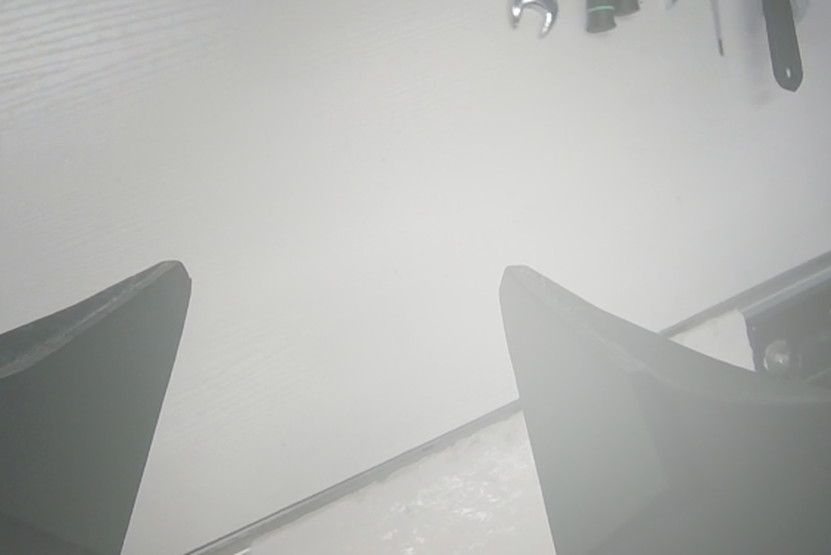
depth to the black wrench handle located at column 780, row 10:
15.8 in
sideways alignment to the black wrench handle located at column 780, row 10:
right 11.7 in
